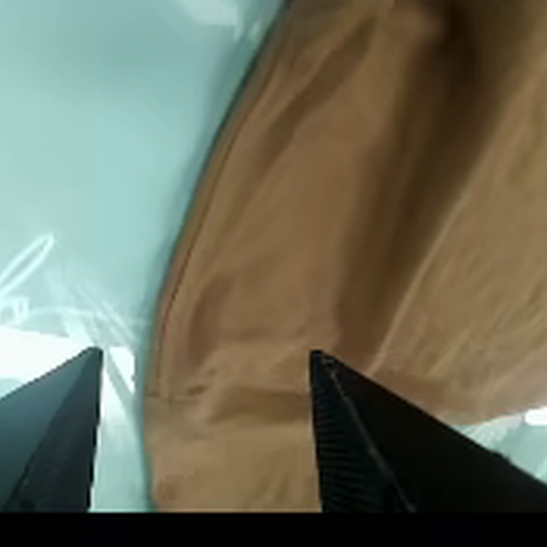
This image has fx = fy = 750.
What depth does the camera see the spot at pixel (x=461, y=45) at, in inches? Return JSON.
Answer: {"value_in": 12.3}
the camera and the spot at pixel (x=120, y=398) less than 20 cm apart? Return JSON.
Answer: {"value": false}
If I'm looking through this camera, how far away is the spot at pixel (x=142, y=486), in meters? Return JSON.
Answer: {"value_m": 0.337}
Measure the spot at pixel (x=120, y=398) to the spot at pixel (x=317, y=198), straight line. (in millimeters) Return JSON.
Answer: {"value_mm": 113}
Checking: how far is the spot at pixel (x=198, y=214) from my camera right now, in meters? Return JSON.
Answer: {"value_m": 0.268}
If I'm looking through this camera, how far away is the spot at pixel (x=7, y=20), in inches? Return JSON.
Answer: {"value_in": 7.5}
